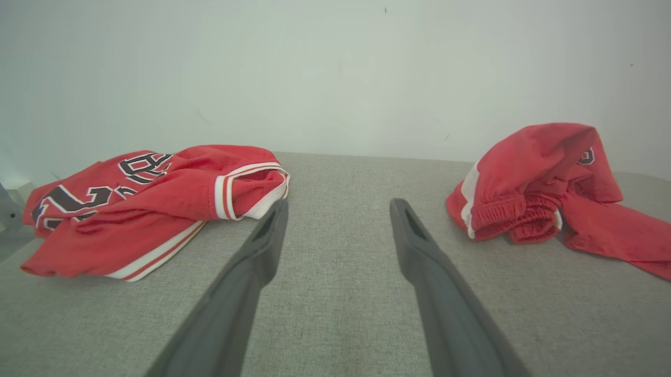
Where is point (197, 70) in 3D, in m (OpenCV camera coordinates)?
(-0.306, -0.287, 0.548)

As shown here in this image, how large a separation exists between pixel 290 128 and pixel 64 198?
43.8 centimetres

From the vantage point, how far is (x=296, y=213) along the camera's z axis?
293mm

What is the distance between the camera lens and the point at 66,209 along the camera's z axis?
0.789 ft

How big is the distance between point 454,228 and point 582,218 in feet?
0.425

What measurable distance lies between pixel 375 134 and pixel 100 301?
1.852 feet

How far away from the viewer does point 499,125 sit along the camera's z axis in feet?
1.965

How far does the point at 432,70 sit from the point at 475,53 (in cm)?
9.4

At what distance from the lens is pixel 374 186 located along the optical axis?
0.352 meters

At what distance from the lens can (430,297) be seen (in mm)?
70

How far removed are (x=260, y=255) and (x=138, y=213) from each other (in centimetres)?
20.0

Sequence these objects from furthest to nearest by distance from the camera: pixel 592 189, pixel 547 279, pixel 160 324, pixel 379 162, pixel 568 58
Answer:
pixel 568 58
pixel 379 162
pixel 592 189
pixel 547 279
pixel 160 324

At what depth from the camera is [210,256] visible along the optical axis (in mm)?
239

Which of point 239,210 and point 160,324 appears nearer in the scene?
point 160,324

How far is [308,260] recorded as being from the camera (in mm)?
238

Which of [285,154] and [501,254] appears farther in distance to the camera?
[285,154]

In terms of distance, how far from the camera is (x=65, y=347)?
169 millimetres

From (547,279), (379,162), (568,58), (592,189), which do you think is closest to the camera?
(547,279)

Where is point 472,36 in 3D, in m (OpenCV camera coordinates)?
(0.283, -0.341, 0.510)

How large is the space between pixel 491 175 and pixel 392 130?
0.405m

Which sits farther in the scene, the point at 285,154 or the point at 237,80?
the point at 237,80

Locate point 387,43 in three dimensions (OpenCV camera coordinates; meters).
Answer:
(0.106, -0.328, 0.520)

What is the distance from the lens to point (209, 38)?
51.8 cm
